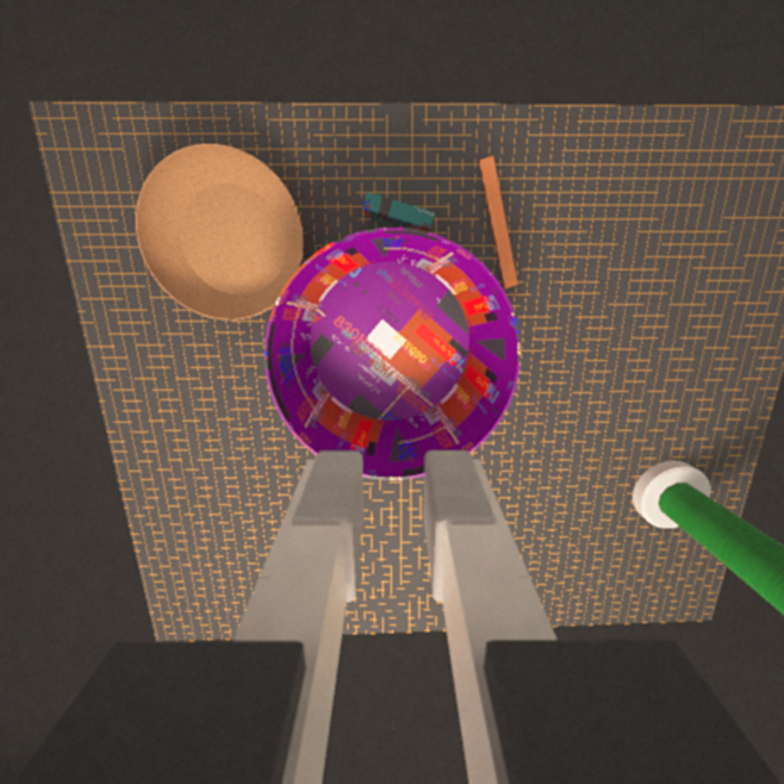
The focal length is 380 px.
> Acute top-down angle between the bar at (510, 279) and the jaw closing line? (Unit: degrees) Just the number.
74
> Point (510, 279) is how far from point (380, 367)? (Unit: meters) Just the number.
0.175
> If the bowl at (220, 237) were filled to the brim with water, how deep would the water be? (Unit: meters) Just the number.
0.035
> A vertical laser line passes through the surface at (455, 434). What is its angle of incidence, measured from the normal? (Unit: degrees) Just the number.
82
